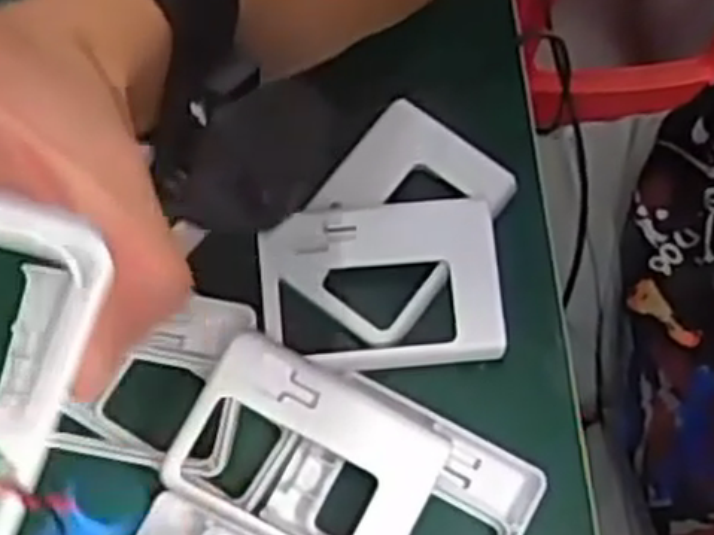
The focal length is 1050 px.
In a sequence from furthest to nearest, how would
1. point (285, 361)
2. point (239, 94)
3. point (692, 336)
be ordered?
1. point (692, 336)
2. point (285, 361)
3. point (239, 94)

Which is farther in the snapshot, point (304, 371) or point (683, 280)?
point (683, 280)

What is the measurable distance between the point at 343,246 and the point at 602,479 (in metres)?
0.298

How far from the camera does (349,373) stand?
1.364 ft

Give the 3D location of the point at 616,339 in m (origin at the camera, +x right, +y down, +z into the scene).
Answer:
(0.141, 0.039, 0.567)

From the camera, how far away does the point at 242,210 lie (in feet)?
0.913

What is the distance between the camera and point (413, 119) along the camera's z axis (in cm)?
44.2

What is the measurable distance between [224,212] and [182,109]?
0.032m

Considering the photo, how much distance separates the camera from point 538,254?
454 millimetres

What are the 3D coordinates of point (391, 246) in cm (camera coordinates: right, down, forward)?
(1.4, -0.8, 41.9)

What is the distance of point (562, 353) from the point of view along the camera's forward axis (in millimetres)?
452

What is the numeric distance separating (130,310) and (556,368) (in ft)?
0.965

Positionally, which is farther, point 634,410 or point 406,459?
point 634,410

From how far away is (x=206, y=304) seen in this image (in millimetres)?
408

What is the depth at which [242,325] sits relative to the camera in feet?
1.346

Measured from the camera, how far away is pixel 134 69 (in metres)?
0.274

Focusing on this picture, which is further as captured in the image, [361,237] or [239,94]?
[361,237]

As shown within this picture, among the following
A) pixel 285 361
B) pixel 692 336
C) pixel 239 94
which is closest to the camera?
pixel 239 94

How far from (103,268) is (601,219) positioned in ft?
1.601

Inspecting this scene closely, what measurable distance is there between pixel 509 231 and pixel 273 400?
13.1cm

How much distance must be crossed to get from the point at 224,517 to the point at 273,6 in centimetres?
18.6

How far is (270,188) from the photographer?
279 mm

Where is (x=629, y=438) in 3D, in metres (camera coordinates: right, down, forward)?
(0.144, 0.091, 0.552)
